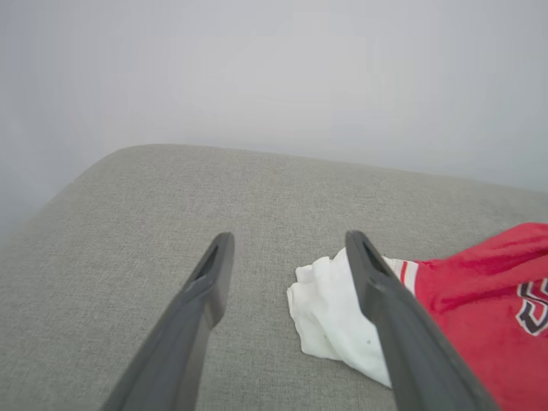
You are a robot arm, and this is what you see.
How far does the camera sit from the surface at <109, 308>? approx. 0.235 m
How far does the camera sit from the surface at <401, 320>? approx. 0.063 m
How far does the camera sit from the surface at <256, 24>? approx. 0.442 m
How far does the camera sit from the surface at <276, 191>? approx. 0.346 m
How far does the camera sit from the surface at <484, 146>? approx. 0.562 m
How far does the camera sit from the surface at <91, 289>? approx. 0.250 m
